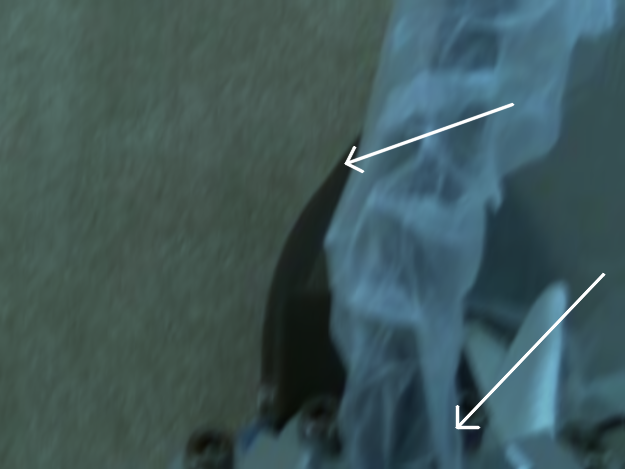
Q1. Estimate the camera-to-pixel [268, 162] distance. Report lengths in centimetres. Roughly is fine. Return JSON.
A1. {"result_cm": 42}

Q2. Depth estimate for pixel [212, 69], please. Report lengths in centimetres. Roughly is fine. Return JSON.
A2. {"result_cm": 43}

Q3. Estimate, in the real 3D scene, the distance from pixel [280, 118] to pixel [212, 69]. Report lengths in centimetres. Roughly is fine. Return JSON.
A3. {"result_cm": 6}

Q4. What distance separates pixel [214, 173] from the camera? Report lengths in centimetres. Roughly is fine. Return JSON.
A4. {"result_cm": 41}

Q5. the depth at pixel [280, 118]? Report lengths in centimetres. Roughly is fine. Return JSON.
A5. {"result_cm": 43}

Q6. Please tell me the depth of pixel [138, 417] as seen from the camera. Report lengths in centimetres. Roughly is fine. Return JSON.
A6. {"result_cm": 36}

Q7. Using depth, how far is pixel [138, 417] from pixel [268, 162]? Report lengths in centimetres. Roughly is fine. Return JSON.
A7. {"result_cm": 17}

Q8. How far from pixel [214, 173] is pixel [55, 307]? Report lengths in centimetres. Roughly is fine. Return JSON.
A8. {"result_cm": 13}

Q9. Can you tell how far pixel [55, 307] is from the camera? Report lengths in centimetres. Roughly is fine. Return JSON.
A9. {"result_cm": 37}

